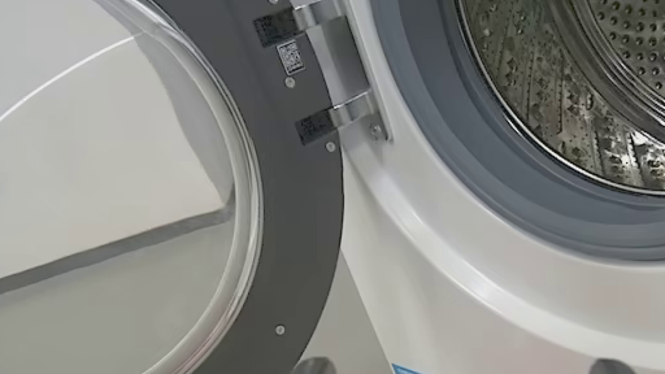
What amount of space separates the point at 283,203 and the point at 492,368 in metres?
0.22

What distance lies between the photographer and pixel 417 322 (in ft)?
1.89

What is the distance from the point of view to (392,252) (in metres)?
0.55

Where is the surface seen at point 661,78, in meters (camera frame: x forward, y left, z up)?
(0.602, -0.322, 0.109)

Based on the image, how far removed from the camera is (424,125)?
1.503 ft

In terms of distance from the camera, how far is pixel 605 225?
1.293ft

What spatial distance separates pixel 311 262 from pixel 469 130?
0.15m

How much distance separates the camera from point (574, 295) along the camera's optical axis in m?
0.43

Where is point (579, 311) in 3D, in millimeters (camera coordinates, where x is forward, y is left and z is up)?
(437, -179, -89)

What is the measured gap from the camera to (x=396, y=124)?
18.92 inches

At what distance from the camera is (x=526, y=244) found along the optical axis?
0.45 metres

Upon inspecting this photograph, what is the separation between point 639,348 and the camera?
40.3cm

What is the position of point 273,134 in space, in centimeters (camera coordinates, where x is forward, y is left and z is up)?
(46.7, 4.0, 3.5)

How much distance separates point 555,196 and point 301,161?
18.4cm

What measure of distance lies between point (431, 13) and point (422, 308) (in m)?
0.25

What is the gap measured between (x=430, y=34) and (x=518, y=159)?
104mm

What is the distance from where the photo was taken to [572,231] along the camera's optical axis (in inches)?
16.12
